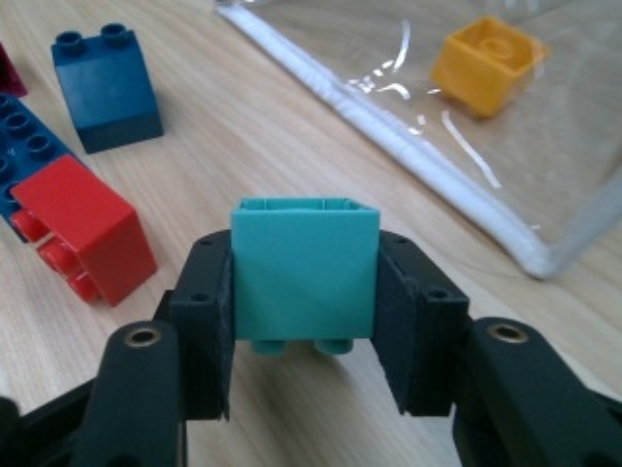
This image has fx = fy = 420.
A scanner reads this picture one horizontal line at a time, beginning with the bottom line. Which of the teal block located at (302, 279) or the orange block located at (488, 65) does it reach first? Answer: The teal block.
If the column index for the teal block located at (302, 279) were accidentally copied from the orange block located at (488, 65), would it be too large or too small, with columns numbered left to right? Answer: Too large.
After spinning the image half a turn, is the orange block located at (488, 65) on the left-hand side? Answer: Yes.
